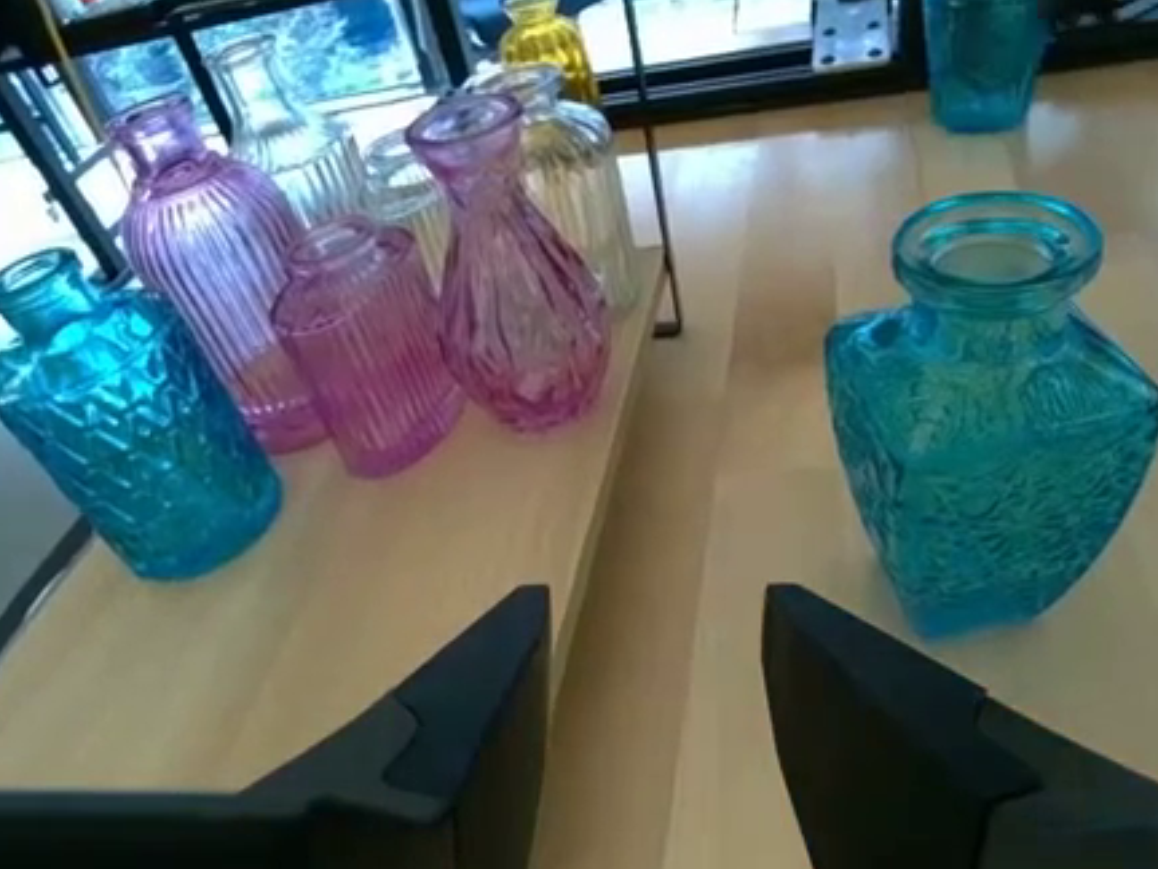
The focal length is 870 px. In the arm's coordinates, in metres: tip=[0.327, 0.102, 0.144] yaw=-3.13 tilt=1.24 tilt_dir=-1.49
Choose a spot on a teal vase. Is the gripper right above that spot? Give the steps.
Teal vase: at (111, 417)
Spot straight below the gripper: below the image
Error right in the image ≈ -0.162 m
Error up in the image ≈ 0.141 m
Image right, in the arm's axes = (cos(yaw), sin(yaw)) = (cos(-3.13), sin(-3.13)) = (-1.000, -0.012)
Image up, in the arm's axes = (-sin(yaw), cos(yaw)) = (0.012, -1.000)
Move = error right × image right + error up × image up = -0.162 × (-1.000, -0.012) + 0.141 × (0.012, -1.000) = (0.164, -0.139) m
Goal = tip + move = (0.327, 0.102) + (0.164, -0.139) = (0.491, -0.037) m
Distance to move = √(0.164² + (-0.139)²) = 0.215 m
Lined up (within 0.02 m)? 0.215 ≥ 0.02, so no
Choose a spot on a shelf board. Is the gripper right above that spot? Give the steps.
Shelf board: at (510, 513)
Spot straight below the gripper: below the image
Error right in the image ≈ -0.054 m
Error up in the image ≈ 0.145 m
Image right, in the arm's axes = (cos(yaw), sin(yaw)) = (cos(-3.13), sin(-3.13)) = (-1.000, -0.012)
Image up, in the arm's axes = (-sin(yaw), cos(yaw)) = (0.012, -1.000)
Move = error right × image right + error up × image up = -0.054 × (-1.000, -0.012) + 0.145 × (0.012, -1.000) = (0.056, -0.144) m
Goal = tip + move = (0.327, 0.102) + (0.056, -0.144) = (0.383, -0.042) m
Distance to move = √(0.056² + (-0.144)²) = 0.155 m
Lined up (within 0.02 m)? 0.155 ≥ 0.02, so no
